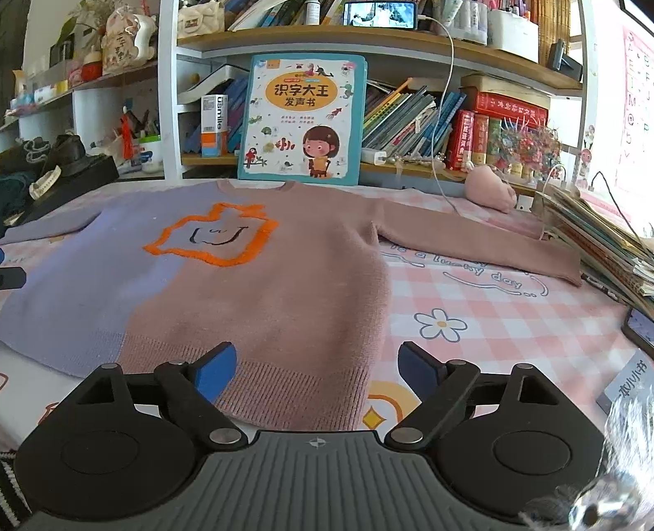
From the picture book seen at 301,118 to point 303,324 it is 48.9 cm.
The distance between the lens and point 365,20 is 47.1 cm.
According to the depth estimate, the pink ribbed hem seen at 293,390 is 16.1 cm from the camera.
